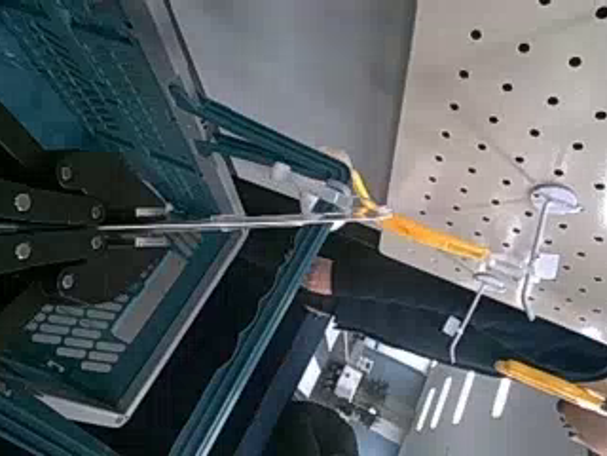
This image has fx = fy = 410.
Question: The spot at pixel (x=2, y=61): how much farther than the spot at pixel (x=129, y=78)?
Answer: 1.8 inches

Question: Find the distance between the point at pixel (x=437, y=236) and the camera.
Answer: 11.9 inches

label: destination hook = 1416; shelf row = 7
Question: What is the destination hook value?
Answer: The destination hook value is 1416.

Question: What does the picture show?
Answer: A wrist-camera view of a dark gripper beside a teal plastic crate, with a white pegboard holding metal hooks, orange-yellow items and a person's dark-sleeved arm nearby.

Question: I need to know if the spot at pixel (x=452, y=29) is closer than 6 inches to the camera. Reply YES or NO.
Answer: NO

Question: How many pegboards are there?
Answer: Just one.

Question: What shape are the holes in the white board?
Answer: Round.

